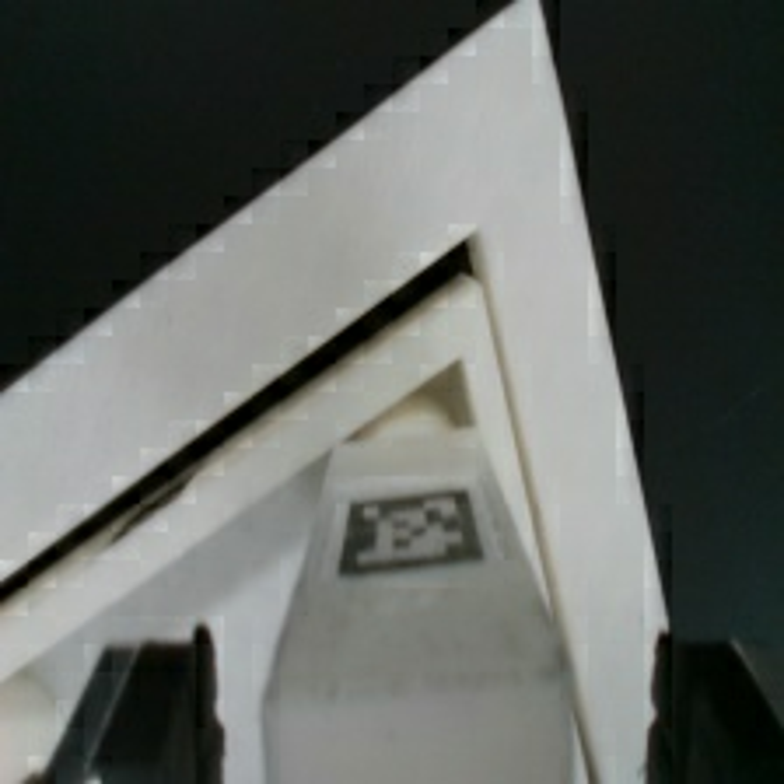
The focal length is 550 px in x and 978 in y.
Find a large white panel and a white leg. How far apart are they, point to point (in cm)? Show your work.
Large white panel: pixel (211, 404), depth ≈ 11.1 cm
White leg: pixel (414, 579), depth ≈ 7.3 cm
Difference in the image plane ≈ 4.1 cm
Depth difference = 11.1 - 7.3 = 3.8 cm
Total distance = √(difference in the image plane² + depth difference²) = √(4.1² + 3.8²) = 5.6 cm
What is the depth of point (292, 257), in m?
0.108
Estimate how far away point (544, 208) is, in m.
0.108
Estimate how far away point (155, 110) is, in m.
0.133
